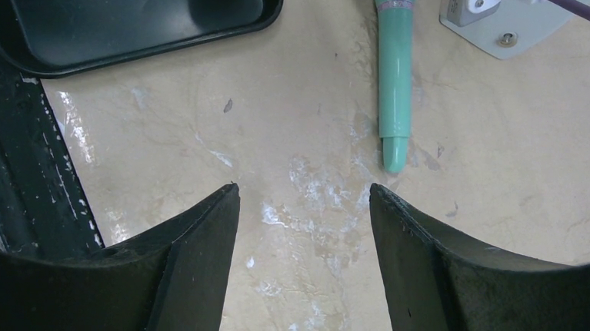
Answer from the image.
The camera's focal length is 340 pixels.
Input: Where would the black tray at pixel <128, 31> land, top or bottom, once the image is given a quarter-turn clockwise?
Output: Top.
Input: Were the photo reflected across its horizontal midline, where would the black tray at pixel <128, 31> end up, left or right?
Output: Left.
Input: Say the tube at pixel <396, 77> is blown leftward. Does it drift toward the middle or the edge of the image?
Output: The middle.
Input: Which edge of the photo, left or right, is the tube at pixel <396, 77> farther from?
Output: Left.
